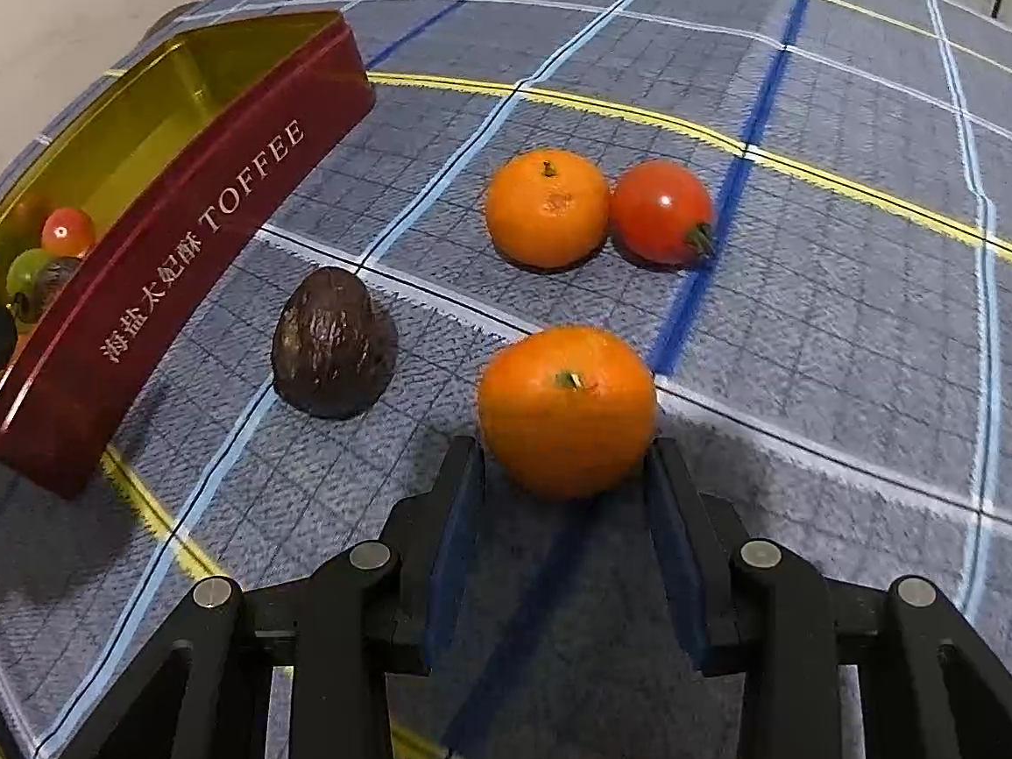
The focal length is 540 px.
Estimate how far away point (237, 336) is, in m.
0.16
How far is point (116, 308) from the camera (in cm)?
13.7
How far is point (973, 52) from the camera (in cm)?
25.5
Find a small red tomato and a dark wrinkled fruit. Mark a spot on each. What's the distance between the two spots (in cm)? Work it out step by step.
Small red tomato: at (660, 210), depth ~ 14.6 cm
Dark wrinkled fruit: at (334, 345), depth ~ 12.5 cm
Gap in the image plane ~ 9.1 cm
Depth gap = 14.6 - 12.5 = 2.1 cm
Total distance = sqrt(gap in the image plane**2 + depth gap**2) = sqrt(9.1**2 + 2.1**2) = 9.3 cm
